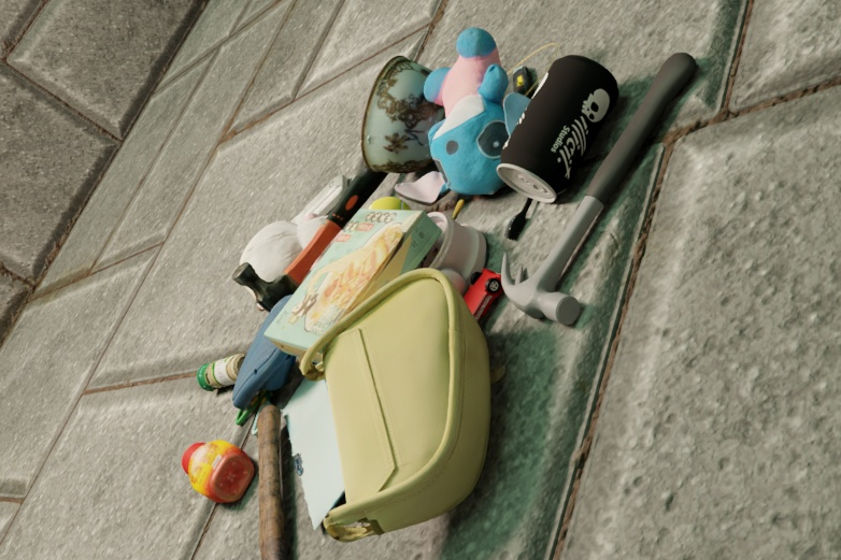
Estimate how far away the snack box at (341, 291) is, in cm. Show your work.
Edge pixels: (264, 335), (426, 212)
True span ≈ 22.6 cm
Apparent span = √((426 − 264)² + (335 − 212)²) = 203 px
Focal length ≈ 990 px
Distance = focal length × true span / apparent span = 990 × 22.6 / 203 = 110.2 cm
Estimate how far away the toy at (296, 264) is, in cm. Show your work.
Edge pixels: (249, 291), (339, 221)
True span ≈ 16.3 cm
Apparent span = √((339 − 249)² + (291 − 221)²) = 114 px
Distance = focal length × true span / apparent span = 990 × 16.3 / 114 = 141.6 cm
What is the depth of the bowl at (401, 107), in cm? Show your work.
Edge pixels: (409, 58), (386, 173)
True span ≈ 15.6 cm
Apparent span = √((409 − 386)² + (173 − 58)²) = 117 px
Distance = focal length × true span / apparent span = 990 × 15.6 / 117 = 132.0 cm
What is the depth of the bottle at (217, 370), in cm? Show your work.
Edge pixels: (195, 375), (244, 358)
True span ≈ 7.5 cm
Apparent span = √((244 − 195)² + (375 − 358)²) = 52 px
Distance = focal length × true span / apparent span = 990 × 7.5 / 52 = 142.8 cm
